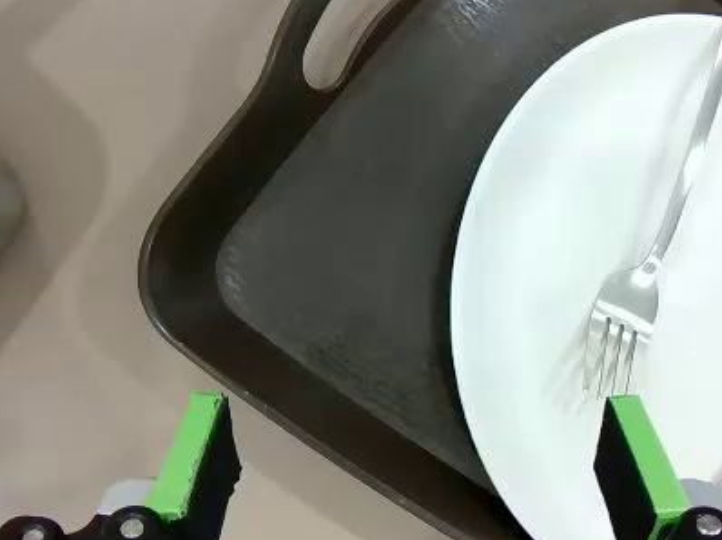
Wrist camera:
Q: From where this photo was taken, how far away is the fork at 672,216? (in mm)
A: 238mm
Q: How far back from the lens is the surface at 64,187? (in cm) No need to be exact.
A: 24cm
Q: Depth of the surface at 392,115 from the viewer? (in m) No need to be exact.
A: 0.25m
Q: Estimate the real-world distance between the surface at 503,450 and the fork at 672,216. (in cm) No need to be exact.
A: 11cm
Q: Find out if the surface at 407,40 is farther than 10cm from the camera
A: Yep
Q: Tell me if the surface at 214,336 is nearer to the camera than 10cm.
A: Nope
